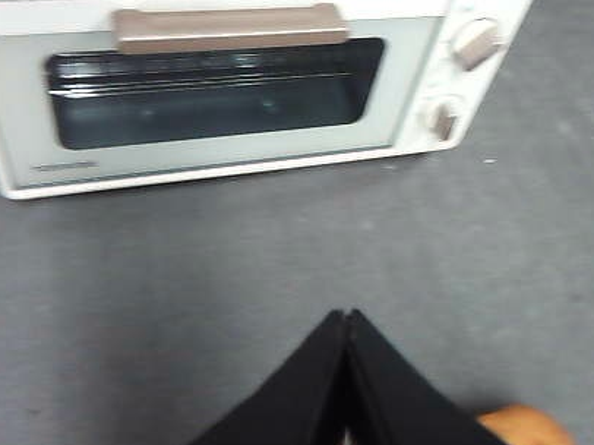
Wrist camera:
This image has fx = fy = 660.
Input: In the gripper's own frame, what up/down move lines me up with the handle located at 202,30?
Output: 29 millimetres up.
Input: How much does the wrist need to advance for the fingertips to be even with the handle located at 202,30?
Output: 280 millimetres.
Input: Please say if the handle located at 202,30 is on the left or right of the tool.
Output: Left.
